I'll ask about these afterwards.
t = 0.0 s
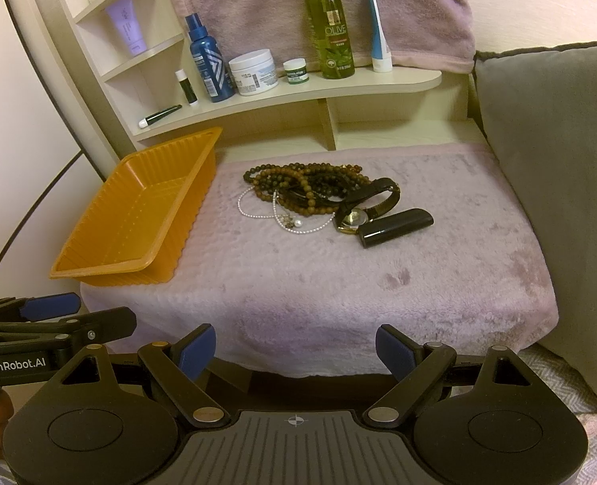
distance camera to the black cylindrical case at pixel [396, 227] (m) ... 0.28
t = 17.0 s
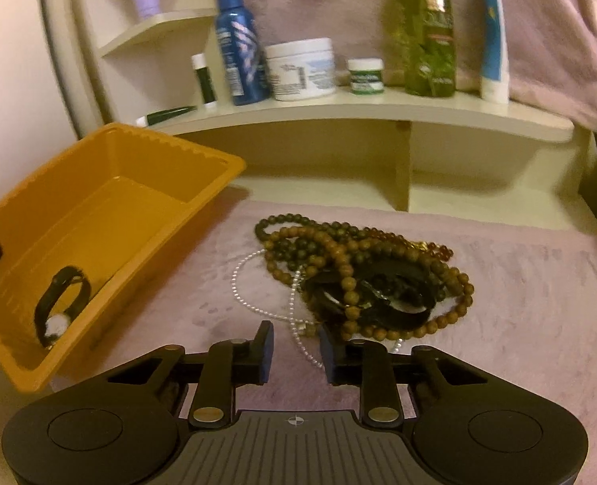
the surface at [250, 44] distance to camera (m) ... 0.24
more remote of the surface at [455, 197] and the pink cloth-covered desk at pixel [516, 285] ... surface at [455, 197]
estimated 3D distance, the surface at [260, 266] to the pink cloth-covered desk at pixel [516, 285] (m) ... 0.19
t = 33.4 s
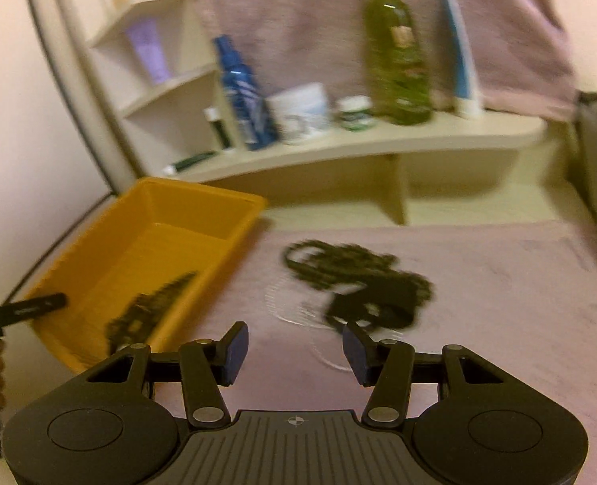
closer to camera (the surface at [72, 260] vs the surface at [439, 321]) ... surface at [439, 321]
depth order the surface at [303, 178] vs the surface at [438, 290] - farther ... surface at [303, 178]
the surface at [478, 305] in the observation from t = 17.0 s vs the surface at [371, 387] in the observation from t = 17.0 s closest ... surface at [371, 387] in the observation from t = 17.0 s
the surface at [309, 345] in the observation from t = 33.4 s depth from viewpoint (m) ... 0.22
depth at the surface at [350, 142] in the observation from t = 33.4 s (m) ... 0.27
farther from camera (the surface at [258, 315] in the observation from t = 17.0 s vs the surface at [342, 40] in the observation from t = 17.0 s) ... surface at [342, 40] in the observation from t = 17.0 s
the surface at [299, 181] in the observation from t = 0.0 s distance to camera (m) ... 0.33
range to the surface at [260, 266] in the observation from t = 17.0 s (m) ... 0.23
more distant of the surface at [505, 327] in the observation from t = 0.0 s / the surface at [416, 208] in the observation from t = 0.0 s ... surface at [416, 208] in the observation from t = 0.0 s
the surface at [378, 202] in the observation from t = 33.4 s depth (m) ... 0.36
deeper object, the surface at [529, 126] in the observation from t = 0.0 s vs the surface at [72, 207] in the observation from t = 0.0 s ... surface at [72, 207] in the observation from t = 0.0 s
